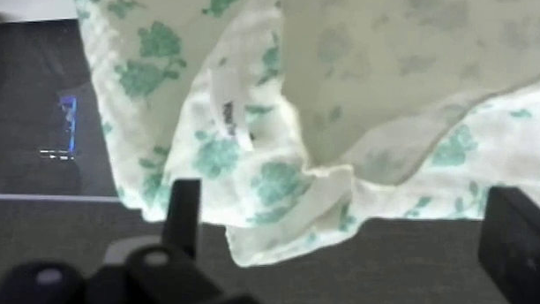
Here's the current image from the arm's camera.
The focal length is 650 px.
Q1. Depth reading at pixel (232, 119)? (Unit: inches) No need to be exact.
A1. The camera is separated from pixel (232, 119) by 7 inches.

Q2. So how far away from us is pixel (478, 226) in this picture? (Unit: inches) No need to be exact.
A2. The distance between the lens and pixel (478, 226) is 24 inches.

Q3. distance from camera to pixel (126, 97)? (Unit: inches) No need to be exact.
A3. Along the camera's viewing axis, pixel (126, 97) is 8 inches out.

Q4. From the camera's point of view, is pixel (4, 209) more than 40 inches away? Answer yes or no.
A4. No

Q5. depth from camera for pixel (12, 137)
(Unit: inches) No need to be exact.
A5. The camera sees pixel (12, 137) at a depth of 27 inches.

Q6. So how far away from us is pixel (300, 102) in this picture? (Unit: inches) No need to be exact.
A6. In camera coordinates, pixel (300, 102) has a depth of 8 inches.

Q7. how far away is pixel (161, 19) from the camera in this shot
(Unit: inches) No need to be exact.
A7. The depth of pixel (161, 19) is 8 inches.

Q8. How far is pixel (12, 137) away from pixel (300, 102)? (Unit: inches) No need to be exact.
A8. Pixel (12, 137) and pixel (300, 102) sit about 22 inches from each other.

